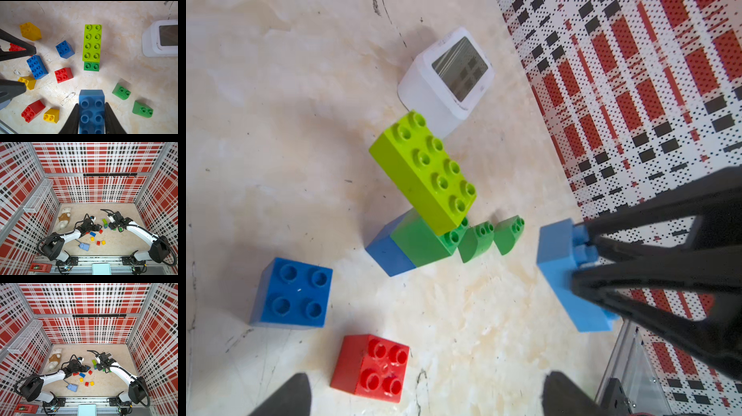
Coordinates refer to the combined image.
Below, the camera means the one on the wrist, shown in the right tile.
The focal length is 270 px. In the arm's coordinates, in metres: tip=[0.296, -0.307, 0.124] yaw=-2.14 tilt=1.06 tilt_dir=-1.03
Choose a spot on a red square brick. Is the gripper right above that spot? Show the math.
Red square brick: pixel (371, 368)
Going straight down, the gripper lands at: (318, 378)
Gap right in the picture: about 0.018 m
Gap up in the picture: about 0.005 m
Picture right, in the arm's axes = (cos(yaw), sin(yaw)) = (cos(-2.14), sin(-2.14)) = (-0.539, -0.842)
Picture up, in the arm's axes = (-sin(yaw), cos(yaw)) = (0.842, -0.539)
Move = gap right * picture right + gap up * picture up = 0.018 * (-0.539, -0.842) + 0.005 * (0.842, -0.539) = (-0.005, -0.018) m
Goal = tip + move = (0.296, -0.307) + (-0.005, -0.018) = (0.291, -0.325) m
Distance to move = sqrt((-0.005)^2 + (-0.018)^2) = 0.019 m
Lined up (within 0.02 m)? 0.019 < 0.02, so yes
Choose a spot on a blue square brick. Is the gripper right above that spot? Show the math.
Blue square brick: pixel (291, 293)
Going straight down, the gripper lands at: (318, 378)
Gap right in the picture: about -0.035 m
Gap up in the picture: about 0.039 m
Picture right, in the arm's axes = (cos(yaw), sin(yaw)) = (cos(-2.14), sin(-2.14)) = (-0.539, -0.842)
Picture up, in the arm's axes = (-sin(yaw), cos(yaw)) = (0.842, -0.539)
Move = gap right * picture right + gap up * picture up = -0.035 * (-0.539, -0.842) + 0.039 * (0.842, -0.539) = (0.052, 0.008) m
Goal = tip + move = (0.296, -0.307) + (0.052, 0.008) = (0.348, -0.299) m
Distance to move = sqrt(0.052^2 + 0.008^2) = 0.053 m
Lined up (within 0.02 m)? 0.053 >= 0.02, so no
